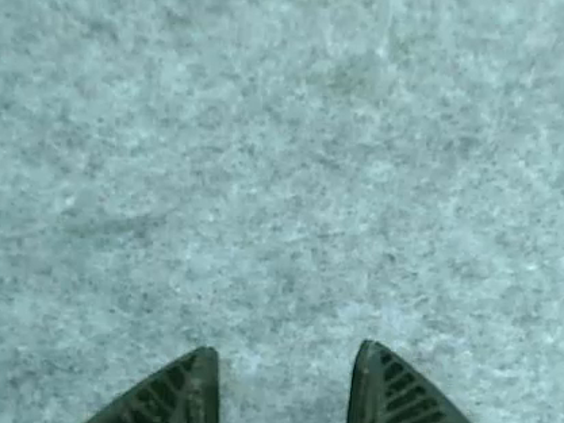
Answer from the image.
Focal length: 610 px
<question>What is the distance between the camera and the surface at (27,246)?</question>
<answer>12.5 centimeters</answer>
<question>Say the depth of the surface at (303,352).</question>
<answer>13.3 centimeters</answer>
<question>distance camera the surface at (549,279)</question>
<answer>14.1 centimeters</answer>
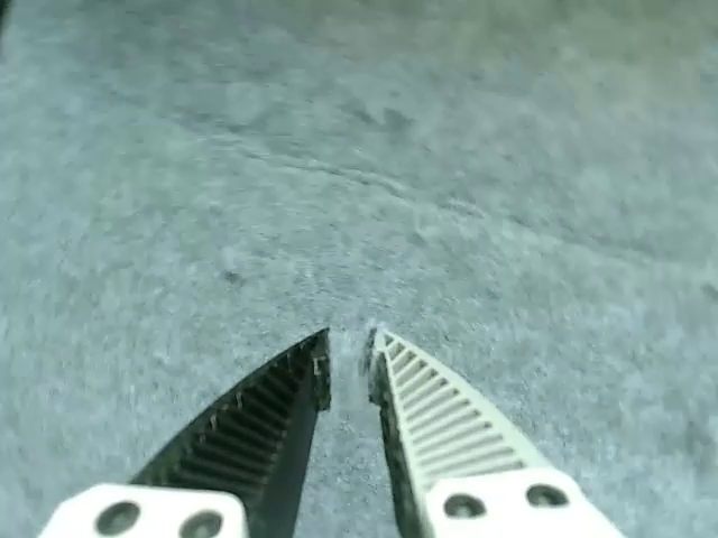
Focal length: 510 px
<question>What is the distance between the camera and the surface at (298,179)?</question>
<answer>24.1 centimeters</answer>
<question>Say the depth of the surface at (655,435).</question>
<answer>22.0 centimeters</answer>
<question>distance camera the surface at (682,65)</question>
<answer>20.7 centimeters</answer>
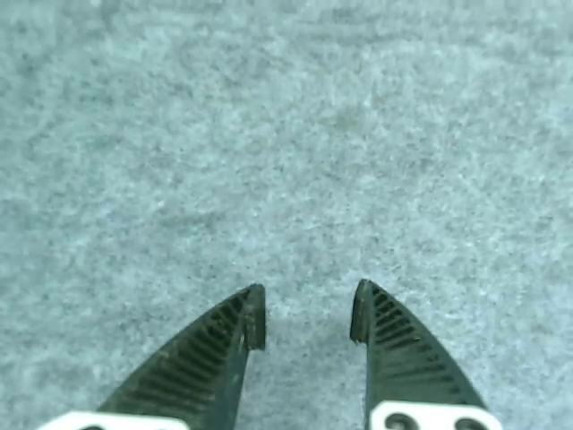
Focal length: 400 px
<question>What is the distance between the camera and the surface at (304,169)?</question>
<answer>13.1 centimeters</answer>
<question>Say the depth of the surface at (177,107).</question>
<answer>12.6 centimeters</answer>
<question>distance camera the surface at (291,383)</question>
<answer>13.2 centimeters</answer>
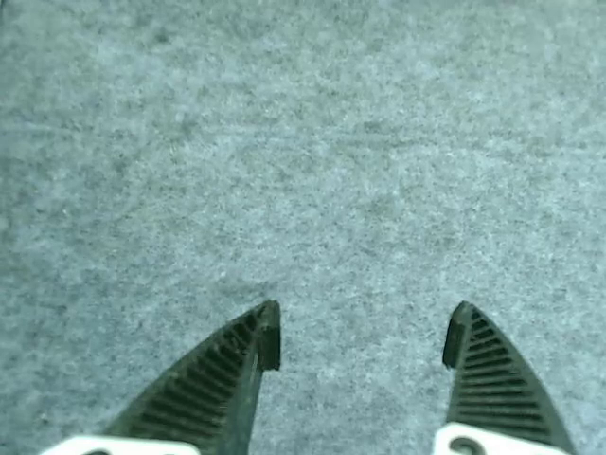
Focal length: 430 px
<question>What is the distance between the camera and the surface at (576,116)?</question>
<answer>18.9 centimeters</answer>
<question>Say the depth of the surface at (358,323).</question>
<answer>15.4 centimeters</answer>
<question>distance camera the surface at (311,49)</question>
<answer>18.0 centimeters</answer>
